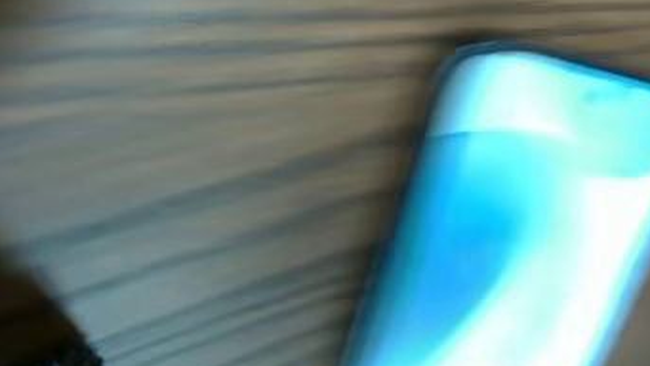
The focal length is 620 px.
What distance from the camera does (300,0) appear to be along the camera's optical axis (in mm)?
92

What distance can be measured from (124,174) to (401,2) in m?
0.050

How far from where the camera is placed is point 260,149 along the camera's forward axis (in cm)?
10.0

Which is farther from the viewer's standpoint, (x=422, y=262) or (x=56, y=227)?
(x=422, y=262)

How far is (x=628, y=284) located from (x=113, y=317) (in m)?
0.132

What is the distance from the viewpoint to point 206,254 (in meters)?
0.104

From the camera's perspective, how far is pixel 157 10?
0.277 ft

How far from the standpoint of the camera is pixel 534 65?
0.108m

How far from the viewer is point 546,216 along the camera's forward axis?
0.127 m

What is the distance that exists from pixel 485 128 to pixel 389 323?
1.71 inches

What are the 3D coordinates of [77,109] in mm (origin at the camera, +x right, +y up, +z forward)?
(-33, 10, 86)

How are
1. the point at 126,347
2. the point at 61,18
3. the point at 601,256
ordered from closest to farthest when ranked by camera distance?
1. the point at 61,18
2. the point at 126,347
3. the point at 601,256

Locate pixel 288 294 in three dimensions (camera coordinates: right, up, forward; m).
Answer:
(-0.006, -0.020, 0.115)

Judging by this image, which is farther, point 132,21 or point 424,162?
point 424,162

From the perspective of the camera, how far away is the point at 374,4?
97 millimetres

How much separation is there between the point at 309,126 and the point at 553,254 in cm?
6.7

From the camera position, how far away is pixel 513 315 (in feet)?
0.450

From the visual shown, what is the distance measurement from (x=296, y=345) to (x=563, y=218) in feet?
0.203

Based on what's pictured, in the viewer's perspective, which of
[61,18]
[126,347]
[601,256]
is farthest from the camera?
[601,256]

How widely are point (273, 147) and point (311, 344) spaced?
0.044m

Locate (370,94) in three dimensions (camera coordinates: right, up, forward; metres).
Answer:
(0.008, 0.015, 0.104)

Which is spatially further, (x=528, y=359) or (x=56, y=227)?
(x=528, y=359)

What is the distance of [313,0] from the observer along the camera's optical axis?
92 mm
